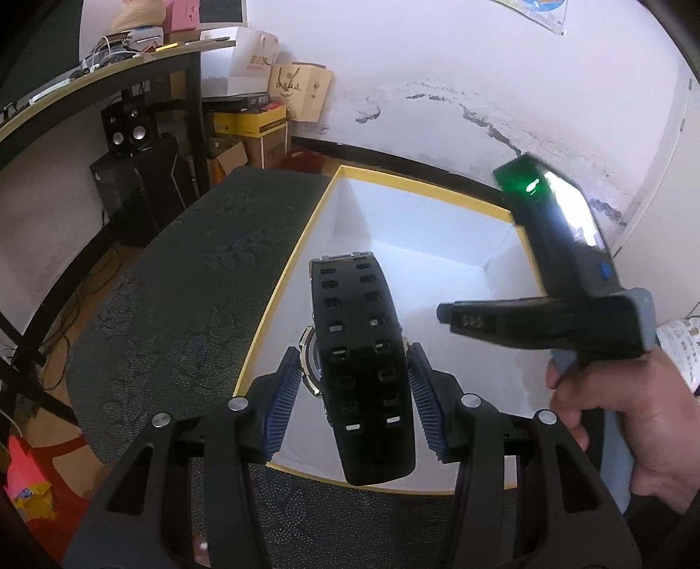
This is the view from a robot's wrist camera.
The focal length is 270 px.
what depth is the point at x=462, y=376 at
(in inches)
10.1
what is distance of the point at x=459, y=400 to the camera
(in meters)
0.076
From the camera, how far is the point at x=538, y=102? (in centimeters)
95.3
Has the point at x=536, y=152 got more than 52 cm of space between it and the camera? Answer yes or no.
yes
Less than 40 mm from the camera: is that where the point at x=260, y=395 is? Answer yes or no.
no
